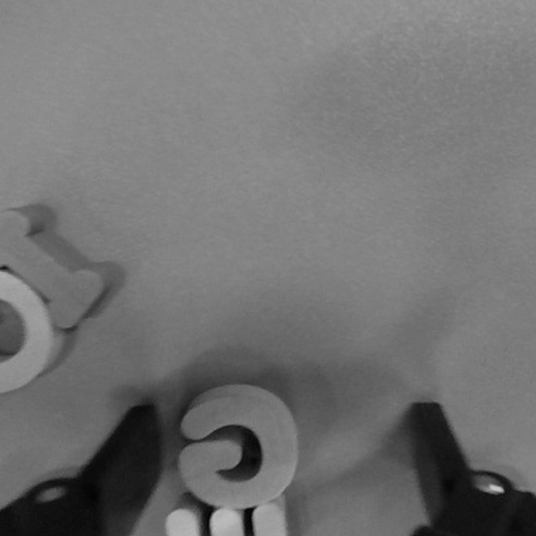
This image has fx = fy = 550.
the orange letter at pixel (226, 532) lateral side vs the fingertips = left
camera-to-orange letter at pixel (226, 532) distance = 13.9 centimeters
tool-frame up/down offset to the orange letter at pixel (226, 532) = down 1.7 centimeters
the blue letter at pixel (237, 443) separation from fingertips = 2.7 centimeters
